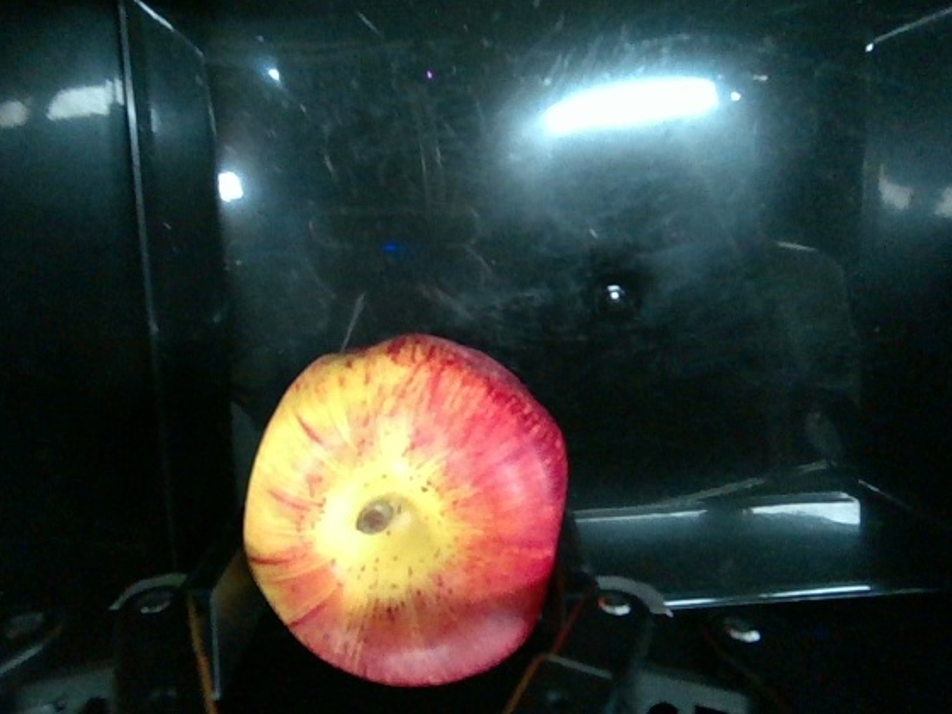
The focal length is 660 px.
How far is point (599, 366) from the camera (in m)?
0.217
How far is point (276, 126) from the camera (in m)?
0.203
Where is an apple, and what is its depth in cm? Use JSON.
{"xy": [407, 497], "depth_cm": 12.4}
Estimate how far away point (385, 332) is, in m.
0.213
